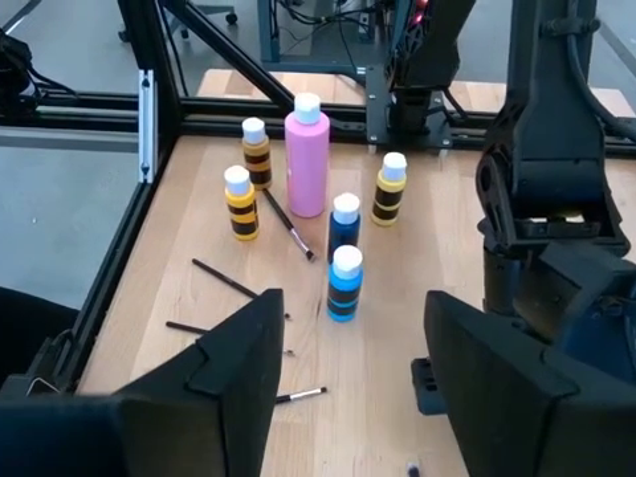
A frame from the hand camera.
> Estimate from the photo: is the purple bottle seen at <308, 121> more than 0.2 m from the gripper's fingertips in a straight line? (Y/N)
Y
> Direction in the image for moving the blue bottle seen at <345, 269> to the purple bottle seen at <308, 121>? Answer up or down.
up
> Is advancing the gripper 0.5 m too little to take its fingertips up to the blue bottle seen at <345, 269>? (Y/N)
N
